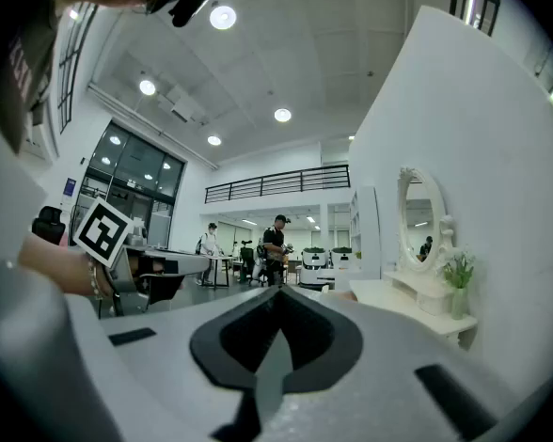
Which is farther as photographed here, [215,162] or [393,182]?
[215,162]

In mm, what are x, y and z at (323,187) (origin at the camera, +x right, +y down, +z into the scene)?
(1575, -1107, 4470)

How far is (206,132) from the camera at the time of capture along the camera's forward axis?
16.123 feet

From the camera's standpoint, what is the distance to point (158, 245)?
178.29 inches

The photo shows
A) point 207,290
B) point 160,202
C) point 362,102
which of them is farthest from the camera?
point 160,202

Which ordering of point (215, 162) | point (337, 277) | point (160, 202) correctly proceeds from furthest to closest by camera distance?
point (215, 162)
point (160, 202)
point (337, 277)

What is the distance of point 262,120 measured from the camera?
14.767 feet

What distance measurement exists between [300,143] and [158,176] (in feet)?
19.509

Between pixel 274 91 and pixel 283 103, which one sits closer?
pixel 274 91

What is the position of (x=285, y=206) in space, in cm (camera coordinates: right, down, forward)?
(30.0, -49.2, 472.0)

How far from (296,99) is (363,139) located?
318.6cm

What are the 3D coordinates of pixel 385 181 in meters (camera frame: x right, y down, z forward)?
(1.186, -0.432, 1.280)

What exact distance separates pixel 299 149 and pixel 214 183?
4139 mm

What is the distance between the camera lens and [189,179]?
562.7 cm

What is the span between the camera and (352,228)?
8.043ft

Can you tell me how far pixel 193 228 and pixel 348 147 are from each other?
7.160 metres

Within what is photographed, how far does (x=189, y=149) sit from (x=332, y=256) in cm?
684.3

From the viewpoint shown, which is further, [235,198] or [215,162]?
[215,162]

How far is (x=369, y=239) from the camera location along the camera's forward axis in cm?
162.7

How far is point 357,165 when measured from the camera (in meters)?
2.732

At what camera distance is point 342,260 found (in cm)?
290.8

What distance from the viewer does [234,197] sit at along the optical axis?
5568mm

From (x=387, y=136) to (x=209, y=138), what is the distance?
609.8 cm
